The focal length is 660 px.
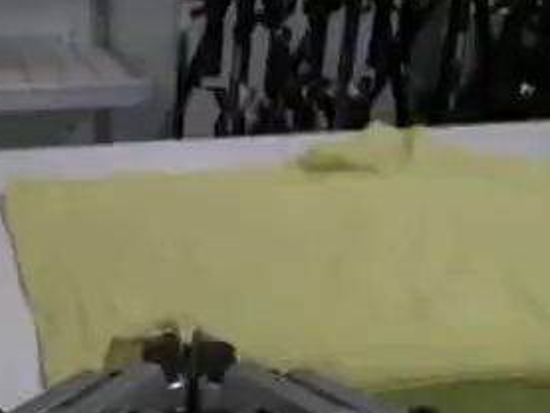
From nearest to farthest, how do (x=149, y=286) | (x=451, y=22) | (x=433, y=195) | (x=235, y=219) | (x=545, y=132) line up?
1. (x=149, y=286)
2. (x=235, y=219)
3. (x=433, y=195)
4. (x=545, y=132)
5. (x=451, y=22)

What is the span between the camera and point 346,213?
0.507 m

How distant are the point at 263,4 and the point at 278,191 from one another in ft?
2.518

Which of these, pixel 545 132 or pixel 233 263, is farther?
pixel 545 132

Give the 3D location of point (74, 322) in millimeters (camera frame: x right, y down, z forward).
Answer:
(-106, 62, 334)

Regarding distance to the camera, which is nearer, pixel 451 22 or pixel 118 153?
pixel 118 153

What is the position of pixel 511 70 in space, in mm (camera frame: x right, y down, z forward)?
(484, -287, 1488)

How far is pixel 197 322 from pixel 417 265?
158 millimetres

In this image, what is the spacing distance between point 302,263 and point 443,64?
1.227 metres

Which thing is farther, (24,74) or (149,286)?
(24,74)

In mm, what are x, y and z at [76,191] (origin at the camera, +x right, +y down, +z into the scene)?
(-150, -11, 477)

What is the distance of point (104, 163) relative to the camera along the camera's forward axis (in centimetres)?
54.3

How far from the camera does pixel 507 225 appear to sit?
0.507 m

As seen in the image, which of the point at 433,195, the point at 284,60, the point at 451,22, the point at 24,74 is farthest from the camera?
the point at 451,22

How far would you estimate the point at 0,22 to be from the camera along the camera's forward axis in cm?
123.6

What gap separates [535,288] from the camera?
419 millimetres

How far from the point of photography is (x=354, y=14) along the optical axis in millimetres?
1392

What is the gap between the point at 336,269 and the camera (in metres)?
0.424

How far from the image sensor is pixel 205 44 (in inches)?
52.62

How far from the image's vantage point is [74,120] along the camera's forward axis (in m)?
1.357

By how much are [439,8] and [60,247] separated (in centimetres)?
137.0

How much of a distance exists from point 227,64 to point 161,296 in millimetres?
968

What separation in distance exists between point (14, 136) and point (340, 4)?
716 millimetres
